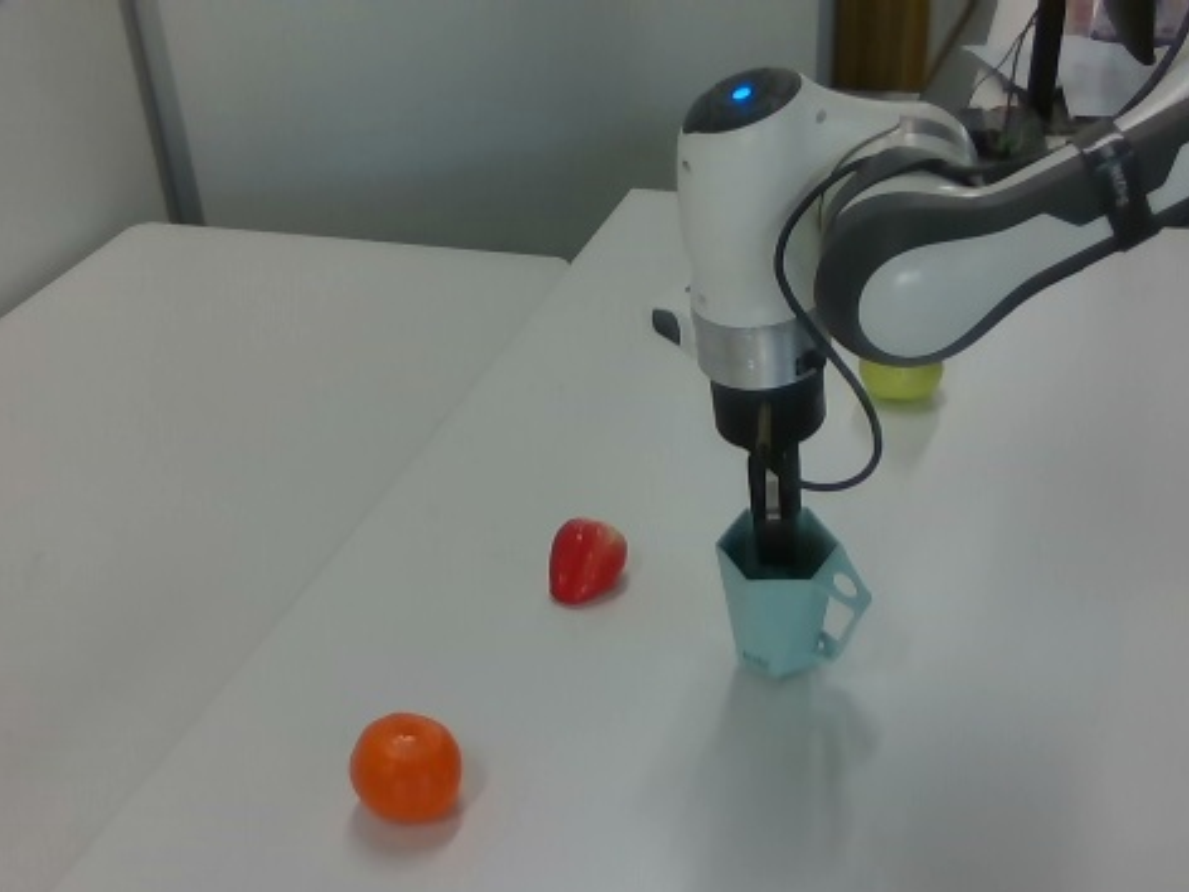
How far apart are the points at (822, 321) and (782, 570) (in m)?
0.21
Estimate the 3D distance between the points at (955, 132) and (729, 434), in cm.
23.5
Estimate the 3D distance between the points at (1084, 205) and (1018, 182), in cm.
3.5
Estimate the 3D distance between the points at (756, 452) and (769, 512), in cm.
4.1
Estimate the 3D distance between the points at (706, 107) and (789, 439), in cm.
22.4
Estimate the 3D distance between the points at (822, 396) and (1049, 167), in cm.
23.9
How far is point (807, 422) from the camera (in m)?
1.00
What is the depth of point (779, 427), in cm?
99.6
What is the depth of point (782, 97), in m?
0.86
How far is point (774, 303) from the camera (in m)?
0.93
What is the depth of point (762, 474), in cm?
102.0
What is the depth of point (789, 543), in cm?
105.4
